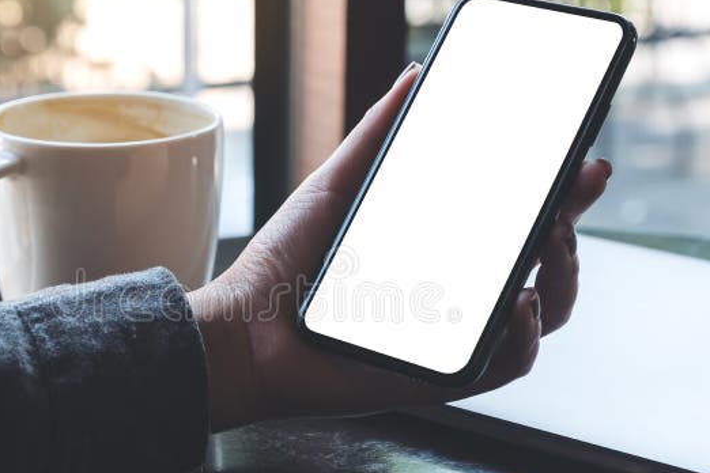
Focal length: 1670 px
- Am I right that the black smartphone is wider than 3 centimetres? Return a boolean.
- True
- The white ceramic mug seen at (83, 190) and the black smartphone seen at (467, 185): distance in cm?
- 14.5 centimetres
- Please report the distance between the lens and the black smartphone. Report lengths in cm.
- 58.6 centimetres
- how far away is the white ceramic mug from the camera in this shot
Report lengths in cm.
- 62.7 centimetres
